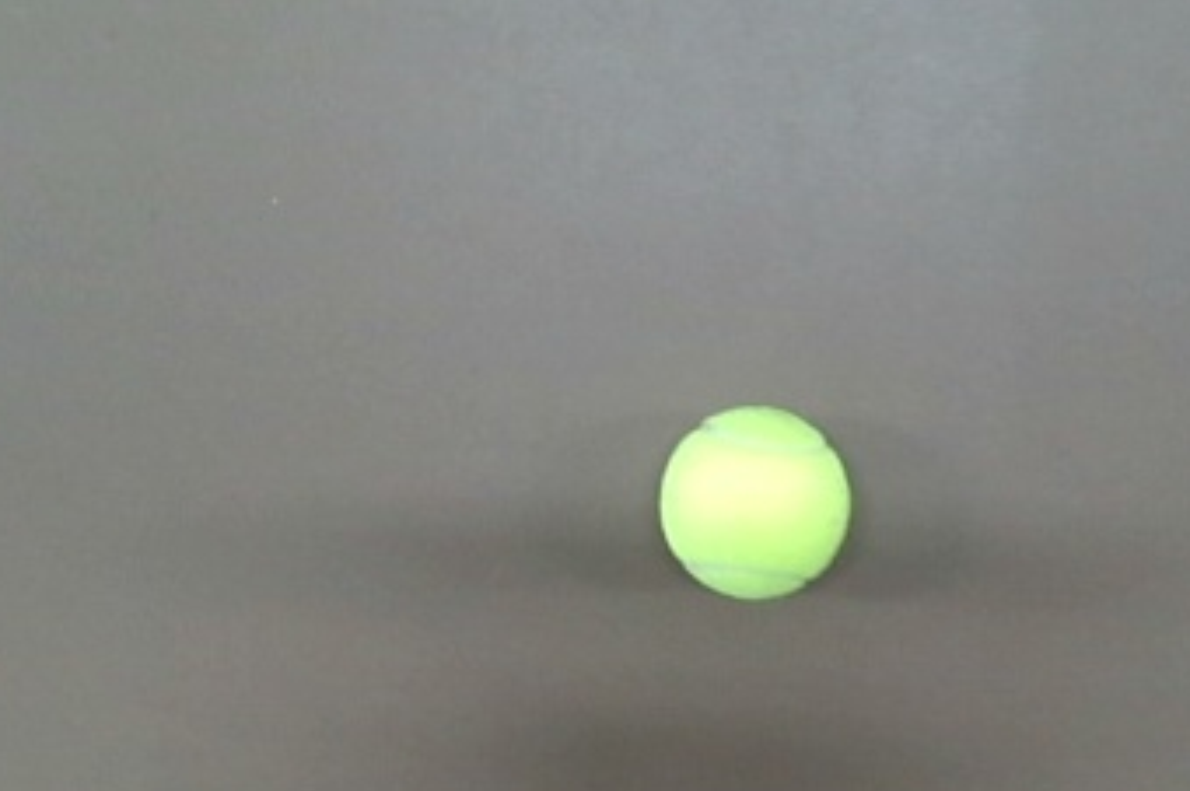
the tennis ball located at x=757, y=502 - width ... 66 mm.
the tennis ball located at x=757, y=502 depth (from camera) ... 454 mm.
